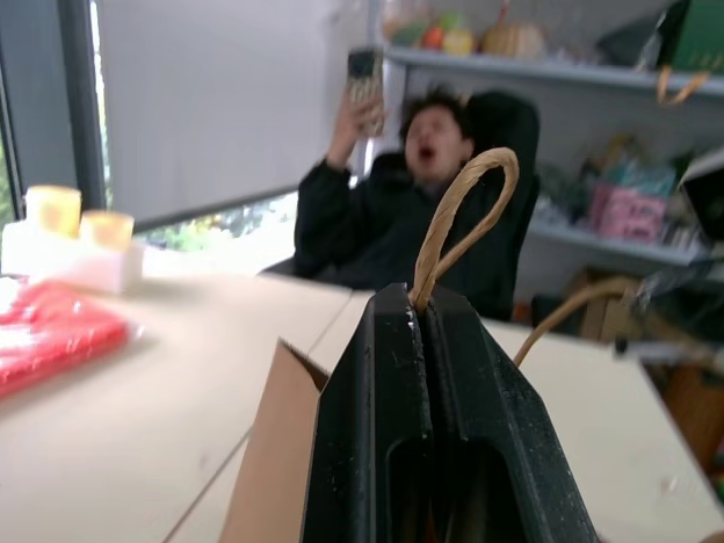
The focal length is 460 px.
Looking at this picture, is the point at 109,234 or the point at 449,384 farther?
the point at 109,234

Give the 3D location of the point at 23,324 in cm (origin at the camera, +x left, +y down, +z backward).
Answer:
(33.7, 5.3, -45.5)

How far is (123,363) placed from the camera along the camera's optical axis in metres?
0.46

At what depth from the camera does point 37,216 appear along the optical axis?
56.8 centimetres

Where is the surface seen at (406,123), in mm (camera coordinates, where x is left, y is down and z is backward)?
(-102, -340, -1054)

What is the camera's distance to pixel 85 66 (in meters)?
0.85

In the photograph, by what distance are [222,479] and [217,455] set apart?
2.6 cm

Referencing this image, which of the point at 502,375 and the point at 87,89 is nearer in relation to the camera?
the point at 502,375

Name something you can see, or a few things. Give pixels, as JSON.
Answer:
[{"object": "cord handle", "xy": [457, 212]}]

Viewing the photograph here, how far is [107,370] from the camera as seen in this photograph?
446 millimetres

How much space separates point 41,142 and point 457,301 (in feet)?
3.43

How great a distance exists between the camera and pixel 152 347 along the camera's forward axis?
0.49 m

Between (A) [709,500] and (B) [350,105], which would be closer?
(A) [709,500]

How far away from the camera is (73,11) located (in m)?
0.82

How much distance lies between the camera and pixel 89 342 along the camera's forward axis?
0.45 m

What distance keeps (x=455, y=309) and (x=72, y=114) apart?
1029 millimetres

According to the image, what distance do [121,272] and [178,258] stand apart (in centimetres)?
16.3

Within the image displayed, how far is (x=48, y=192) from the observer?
1.892 ft
